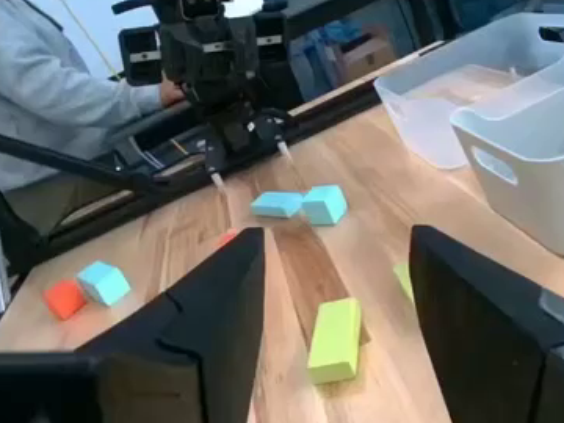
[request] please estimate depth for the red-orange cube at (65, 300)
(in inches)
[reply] 22.3 in.
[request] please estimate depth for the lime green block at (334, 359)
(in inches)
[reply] 12.9 in.
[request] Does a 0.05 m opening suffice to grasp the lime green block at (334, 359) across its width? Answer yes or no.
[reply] Yes.
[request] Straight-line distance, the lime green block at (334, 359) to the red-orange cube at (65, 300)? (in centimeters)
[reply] 37.3 cm.
